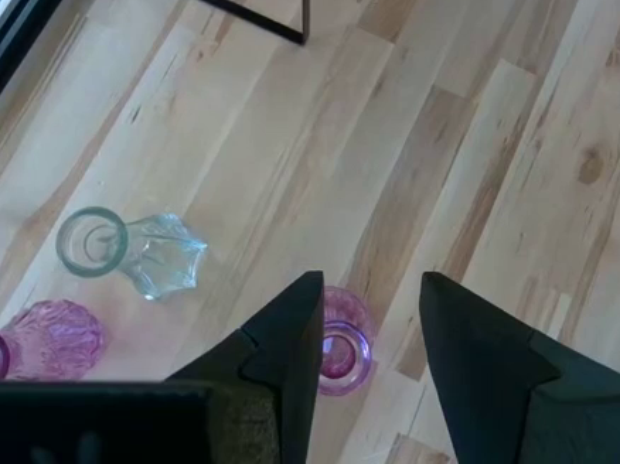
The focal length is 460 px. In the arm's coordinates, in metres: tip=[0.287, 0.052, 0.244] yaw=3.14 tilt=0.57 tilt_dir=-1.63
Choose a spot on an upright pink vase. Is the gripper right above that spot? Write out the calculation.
Upright pink vase: at (341, 351)
Going straight down, the gripper lands at: (340, 307)
Error right in the image ≈ -0.005 m
Error up in the image ≈ -0.022 m
Image right, in the arm's axes = (cos(yaw), sin(yaw)) = (cos(3.14), sin(3.14)) = (-1.000, 0.002)
Image up, in the arm's axes = (-sin(yaw), cos(yaw)) = (-0.002, -1.000)
Move = error right * image right + error up * image up = -0.005 * (-1.000, 0.002) + (-0.022) * (-0.002, -1.000) = (0.005, 0.022) m
New position = tip + move = (0.287, 0.052) + (0.005, 0.022) = (0.292, 0.074) m
Length of the move = sqrt(0.005^2 + 0.022^2) = 0.023 m
Lined up (within 0.02 m)? 0.023 >= 0.02, so no
